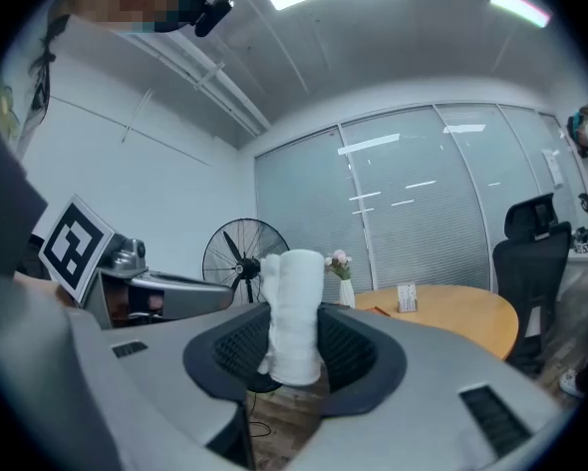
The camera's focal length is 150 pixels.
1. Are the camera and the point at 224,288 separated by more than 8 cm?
yes
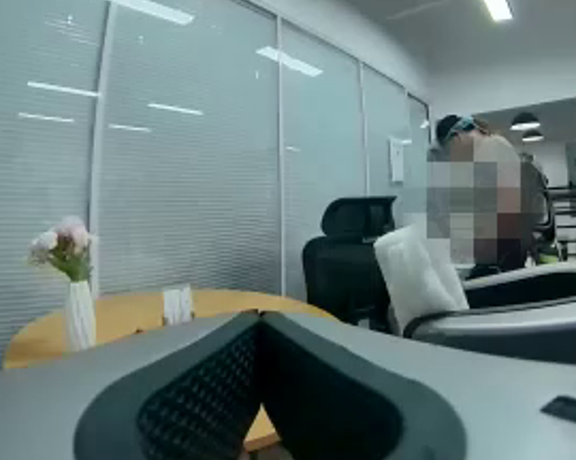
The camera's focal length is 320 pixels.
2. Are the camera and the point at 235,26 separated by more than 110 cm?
yes
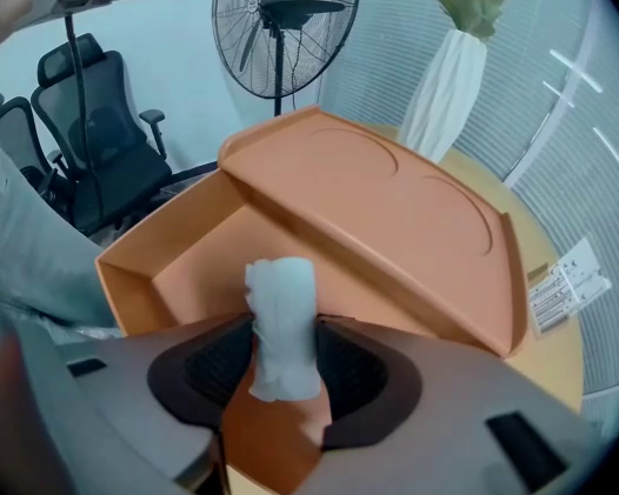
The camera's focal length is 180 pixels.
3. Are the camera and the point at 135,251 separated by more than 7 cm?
yes
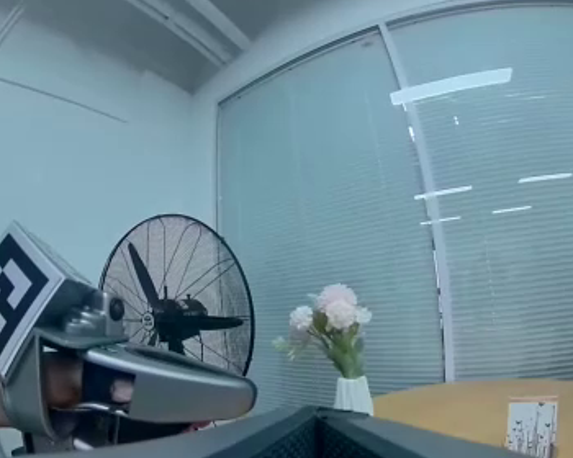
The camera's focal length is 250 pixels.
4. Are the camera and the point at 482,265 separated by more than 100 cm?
no
